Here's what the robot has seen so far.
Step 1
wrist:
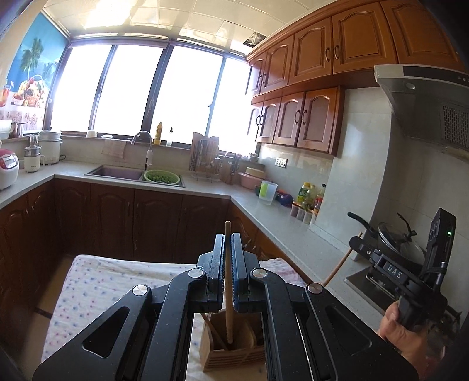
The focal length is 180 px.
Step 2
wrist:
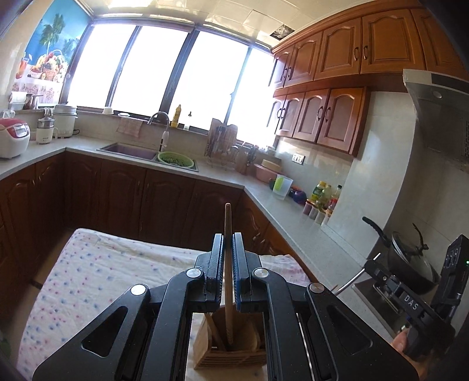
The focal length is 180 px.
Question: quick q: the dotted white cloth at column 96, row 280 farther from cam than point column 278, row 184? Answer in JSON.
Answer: {"answer": false}

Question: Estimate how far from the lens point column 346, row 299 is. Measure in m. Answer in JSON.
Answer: {"answer_m": 0.396}

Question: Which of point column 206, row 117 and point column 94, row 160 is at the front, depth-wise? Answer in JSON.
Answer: {"answer": "point column 94, row 160"}

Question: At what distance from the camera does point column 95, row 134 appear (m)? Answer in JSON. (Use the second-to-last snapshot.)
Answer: {"answer_m": 1.428}

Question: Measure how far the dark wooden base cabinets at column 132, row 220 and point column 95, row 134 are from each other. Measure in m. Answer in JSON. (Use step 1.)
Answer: {"answer_m": 1.057}

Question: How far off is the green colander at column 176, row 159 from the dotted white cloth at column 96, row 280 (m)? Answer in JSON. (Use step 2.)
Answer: {"answer_m": 1.186}

